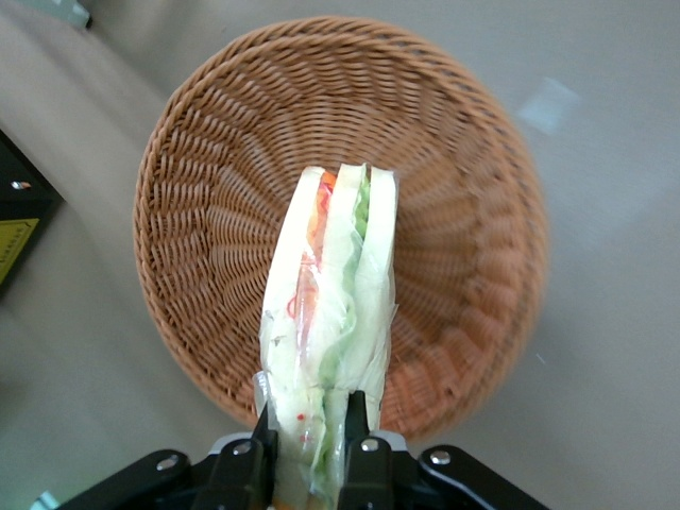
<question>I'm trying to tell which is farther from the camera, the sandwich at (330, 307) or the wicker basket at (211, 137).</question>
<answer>My answer is the wicker basket.</answer>
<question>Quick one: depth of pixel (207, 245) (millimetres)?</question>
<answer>358 millimetres or so.</answer>
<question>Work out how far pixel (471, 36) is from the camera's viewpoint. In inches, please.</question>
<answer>I'd say 11.1 inches.</answer>
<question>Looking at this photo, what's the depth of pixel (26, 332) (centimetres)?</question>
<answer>I'd estimate 45.2 centimetres.</answer>
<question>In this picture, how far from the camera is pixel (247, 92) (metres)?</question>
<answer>Roughly 0.298 metres.</answer>
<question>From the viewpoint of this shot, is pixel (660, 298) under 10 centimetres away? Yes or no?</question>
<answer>No</answer>
